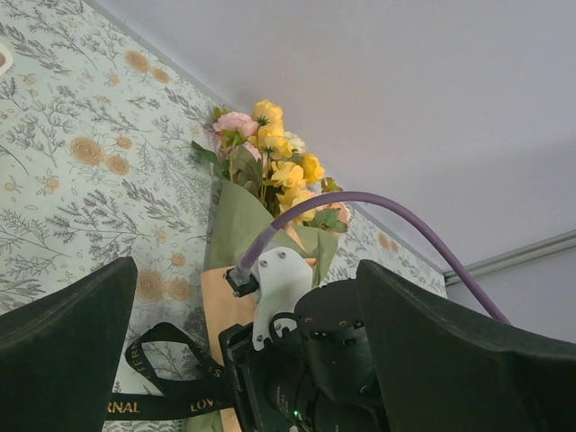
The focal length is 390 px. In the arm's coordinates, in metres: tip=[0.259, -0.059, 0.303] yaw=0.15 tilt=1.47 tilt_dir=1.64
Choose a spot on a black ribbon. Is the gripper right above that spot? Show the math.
Black ribbon: at (194, 398)
Going straight down, the gripper lands at: (47, 380)
Error right in the image ≈ 0.142 m
Error up in the image ≈ -0.004 m
Image right, in the arm's axes = (cos(yaw), sin(yaw)) = (cos(0.15), sin(0.15)) = (0.989, 0.149)
Image up, in the arm's axes = (-sin(yaw), cos(yaw)) = (-0.149, 0.989)
Move = error right × image right + error up × image up = 0.142 × (0.989, 0.149) + (-0.004) × (-0.149, 0.989) = (0.141, 0.017) m
New position = tip + move = (0.259, -0.059) + (0.141, 0.017) = (0.400, -0.042) m
Length of the move = √(0.141² + 0.017²) = 0.142 m
Lined up (within 0.02 m)? 0.142 ≥ 0.02, so no
